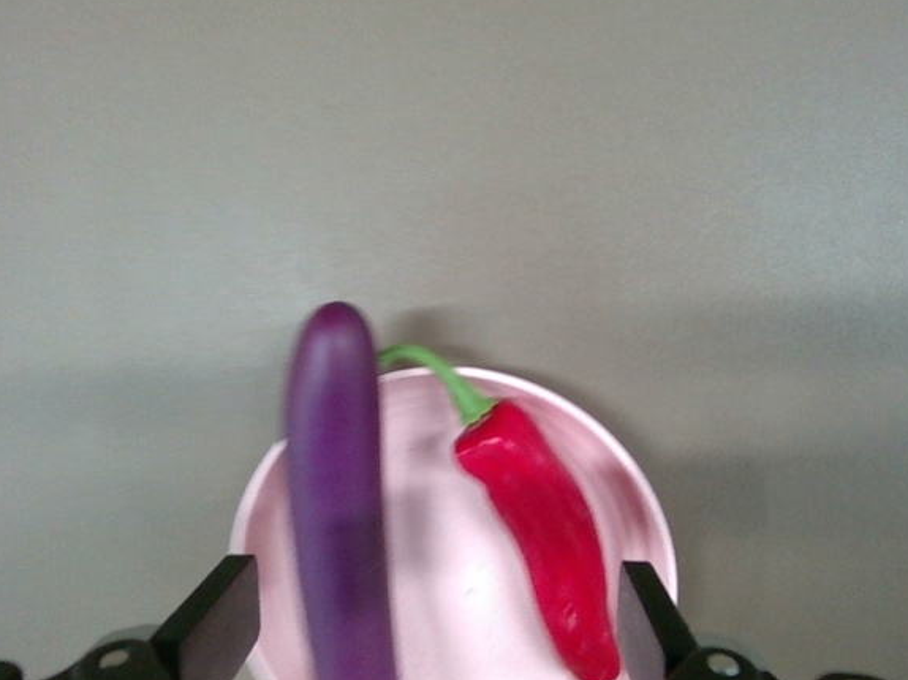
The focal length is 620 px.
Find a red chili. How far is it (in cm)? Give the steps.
Location: (544, 533)
Edges: (499, 514), (570, 472)
Span in pixels = sqrt((570 - 499)^2 + (514 - 472)^2) = 82 px
Actual span ≈ 3.3 cm
Depth = focal length * actual span / span in pixels = 620 * 3.3 / 82 = 25.0 cm
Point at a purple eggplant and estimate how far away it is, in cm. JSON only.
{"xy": [342, 516], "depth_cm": 23.2}
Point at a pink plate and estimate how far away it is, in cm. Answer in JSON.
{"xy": [456, 611], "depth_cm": 29.3}
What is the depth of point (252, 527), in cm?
27.6
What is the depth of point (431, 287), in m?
0.29
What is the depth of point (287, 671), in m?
0.29
